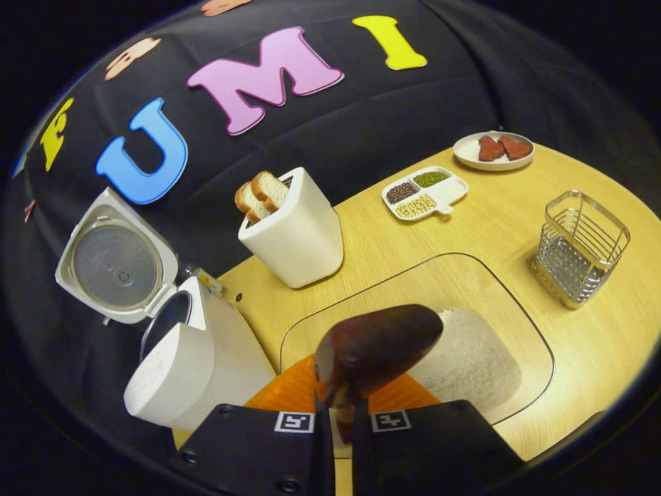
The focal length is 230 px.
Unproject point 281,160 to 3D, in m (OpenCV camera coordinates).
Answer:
(-0.139, -0.278, 0.588)

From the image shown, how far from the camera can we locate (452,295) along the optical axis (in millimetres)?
261

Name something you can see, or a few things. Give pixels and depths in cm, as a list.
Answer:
- rice cooker [196, 360]: 17.5 cm
- rice container [474, 360]: 17.8 cm

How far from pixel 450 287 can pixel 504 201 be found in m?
0.22

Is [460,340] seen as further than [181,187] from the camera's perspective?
No

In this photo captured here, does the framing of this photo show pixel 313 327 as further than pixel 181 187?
No

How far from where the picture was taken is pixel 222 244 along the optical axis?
2.231ft

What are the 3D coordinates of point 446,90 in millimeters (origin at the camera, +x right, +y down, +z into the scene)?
(387, -618, 521)

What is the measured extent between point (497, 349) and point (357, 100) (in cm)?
70.2

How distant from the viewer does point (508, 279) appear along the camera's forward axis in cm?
22.7

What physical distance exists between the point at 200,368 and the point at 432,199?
1.540ft

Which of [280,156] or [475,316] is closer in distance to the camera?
[475,316]

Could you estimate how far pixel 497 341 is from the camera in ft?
0.59

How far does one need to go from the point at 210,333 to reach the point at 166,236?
1.914 feet

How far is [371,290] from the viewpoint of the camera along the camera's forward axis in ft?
1.13

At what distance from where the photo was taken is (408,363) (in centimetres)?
6.9

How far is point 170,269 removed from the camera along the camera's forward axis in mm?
352

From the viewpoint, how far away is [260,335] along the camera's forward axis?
40.1 centimetres
